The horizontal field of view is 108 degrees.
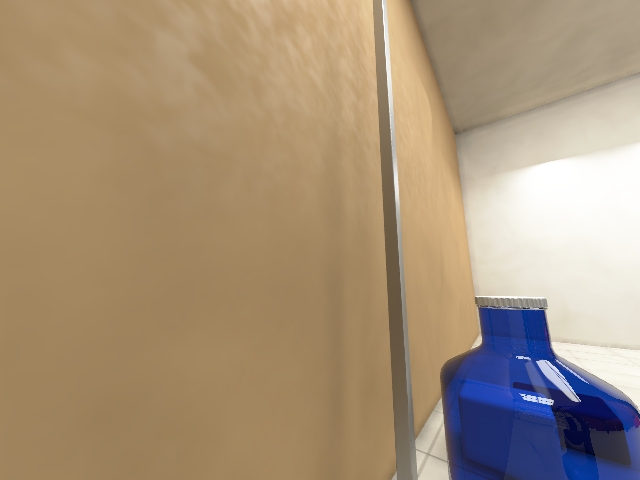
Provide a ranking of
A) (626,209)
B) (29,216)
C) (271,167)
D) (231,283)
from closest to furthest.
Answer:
1. (29,216)
2. (231,283)
3. (271,167)
4. (626,209)

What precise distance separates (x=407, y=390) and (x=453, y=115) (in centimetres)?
332.2

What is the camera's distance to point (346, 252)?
22.74 inches

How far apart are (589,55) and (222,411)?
3638 millimetres

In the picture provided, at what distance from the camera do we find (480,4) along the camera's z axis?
1.737m

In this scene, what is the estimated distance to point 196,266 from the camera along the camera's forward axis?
0.290 meters

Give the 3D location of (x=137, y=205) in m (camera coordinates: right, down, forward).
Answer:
(-0.194, -0.037, 0.250)

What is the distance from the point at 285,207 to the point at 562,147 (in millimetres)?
3502

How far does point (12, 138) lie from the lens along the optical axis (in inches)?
7.43

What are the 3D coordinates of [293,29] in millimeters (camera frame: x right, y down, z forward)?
(-58, -460, 514)

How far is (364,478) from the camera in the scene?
52.2 centimetres

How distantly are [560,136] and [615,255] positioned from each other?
51.98 inches

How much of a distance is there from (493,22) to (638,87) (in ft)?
5.734

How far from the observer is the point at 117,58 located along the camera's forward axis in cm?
25.1

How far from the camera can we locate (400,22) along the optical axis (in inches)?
53.87

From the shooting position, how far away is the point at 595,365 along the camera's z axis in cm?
158.6

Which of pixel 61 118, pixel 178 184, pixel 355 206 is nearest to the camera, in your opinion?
pixel 61 118

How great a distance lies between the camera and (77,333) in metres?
0.204

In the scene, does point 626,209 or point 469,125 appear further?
point 469,125

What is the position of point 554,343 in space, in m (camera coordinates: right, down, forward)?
(2.235, 0.987, 2.239)

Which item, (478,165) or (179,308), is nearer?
(179,308)

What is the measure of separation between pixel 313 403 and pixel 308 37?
788mm

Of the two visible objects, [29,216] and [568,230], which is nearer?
[29,216]
